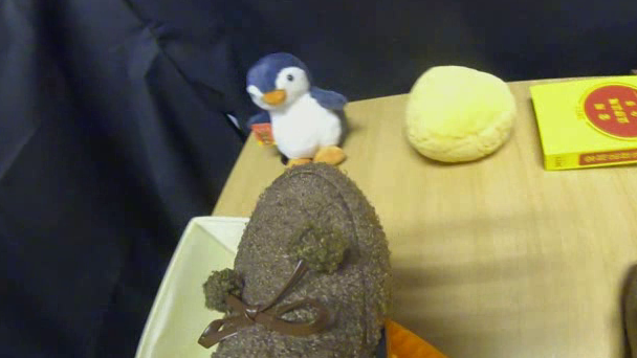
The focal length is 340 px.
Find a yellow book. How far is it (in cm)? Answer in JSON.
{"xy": [616, 119], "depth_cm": 39.9}
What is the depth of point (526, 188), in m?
0.438
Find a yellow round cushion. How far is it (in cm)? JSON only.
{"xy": [460, 113], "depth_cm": 43.5}
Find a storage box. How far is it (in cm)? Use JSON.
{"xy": [175, 317], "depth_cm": 30.4}
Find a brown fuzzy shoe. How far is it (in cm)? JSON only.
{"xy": [302, 281], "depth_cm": 12.3}
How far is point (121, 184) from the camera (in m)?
0.693
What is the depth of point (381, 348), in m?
0.111
